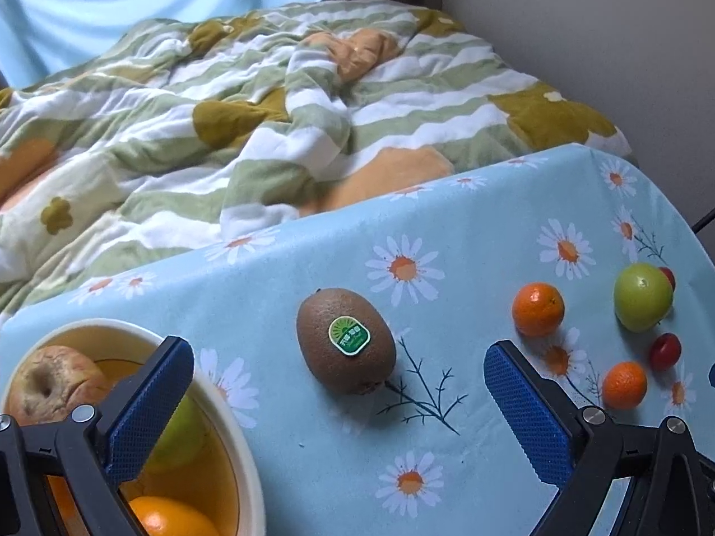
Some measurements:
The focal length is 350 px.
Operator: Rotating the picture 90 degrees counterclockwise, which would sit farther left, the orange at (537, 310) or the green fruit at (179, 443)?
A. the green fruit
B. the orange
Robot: B
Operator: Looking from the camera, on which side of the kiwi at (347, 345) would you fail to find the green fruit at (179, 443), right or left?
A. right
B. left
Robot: A
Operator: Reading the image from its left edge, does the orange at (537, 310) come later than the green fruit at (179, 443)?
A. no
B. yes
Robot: B
